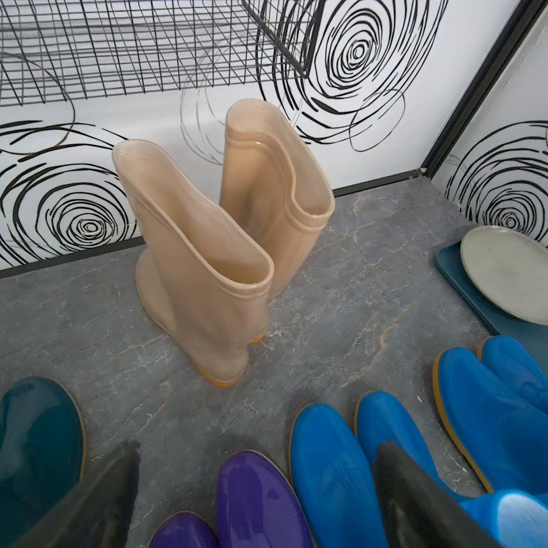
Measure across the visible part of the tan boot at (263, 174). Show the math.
Actual span: about 14.3 cm
Edge pixels: (228, 111), (308, 254)
Span in the image = sqrt((308 - 228)^2 + (254 - 111)^2) = 164 px
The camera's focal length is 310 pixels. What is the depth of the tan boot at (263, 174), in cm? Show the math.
Distance from the camera = focal length * actual span / span in the image = 310 * 14.3 / 164 = 27.0 cm
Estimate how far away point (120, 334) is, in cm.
44.1
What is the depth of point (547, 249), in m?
0.592
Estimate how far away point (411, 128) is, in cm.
64.5
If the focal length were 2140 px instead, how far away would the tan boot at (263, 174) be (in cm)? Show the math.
Distance from the camera = focal length * actual span / span in the image = 2140 * 14.3 / 164 = 186.6 cm
